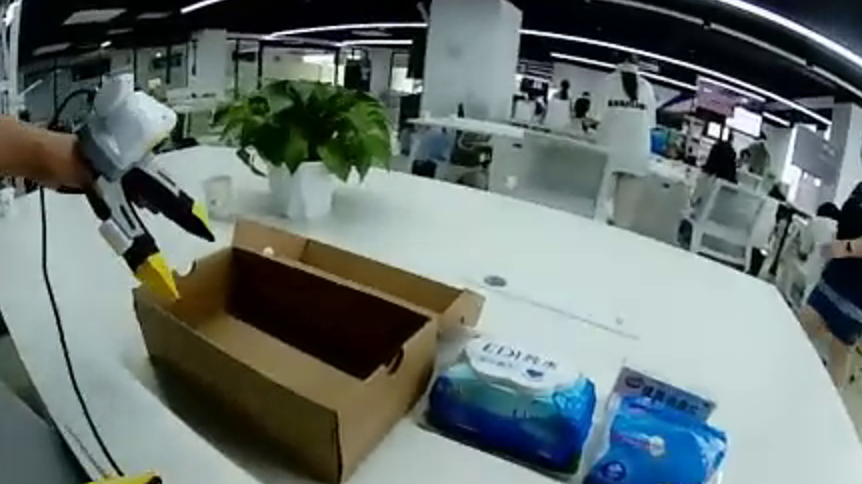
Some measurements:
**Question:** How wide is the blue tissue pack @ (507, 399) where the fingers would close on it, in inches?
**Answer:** The blue tissue pack @ (507, 399): about 3.8 in.

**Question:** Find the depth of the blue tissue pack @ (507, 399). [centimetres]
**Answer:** About 34.9 cm from the camera.

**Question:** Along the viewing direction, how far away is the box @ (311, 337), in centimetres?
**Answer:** I'd estimate 47.5 cm.

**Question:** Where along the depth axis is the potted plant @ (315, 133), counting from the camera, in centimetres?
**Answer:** It's about 76.2 cm away.

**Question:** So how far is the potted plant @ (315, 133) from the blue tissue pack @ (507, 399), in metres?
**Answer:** Estimated: 0.632 m.

